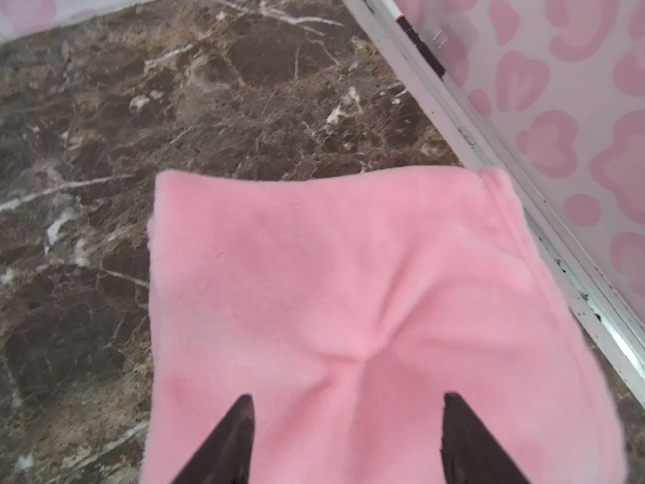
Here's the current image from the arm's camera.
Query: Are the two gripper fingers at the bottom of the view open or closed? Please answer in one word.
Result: Open
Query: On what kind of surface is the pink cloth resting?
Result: The pink cloth is resting on a dark brown surface with a marble-like pattern.
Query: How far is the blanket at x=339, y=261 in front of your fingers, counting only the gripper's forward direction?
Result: 12.2 centimeters
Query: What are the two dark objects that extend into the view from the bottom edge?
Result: The gripper's fingers
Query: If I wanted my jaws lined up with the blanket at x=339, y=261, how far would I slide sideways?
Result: left 0.7 centimeters
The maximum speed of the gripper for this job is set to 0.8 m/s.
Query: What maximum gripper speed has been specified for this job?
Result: The specified maximum gripper speed is 0.8 m/s.
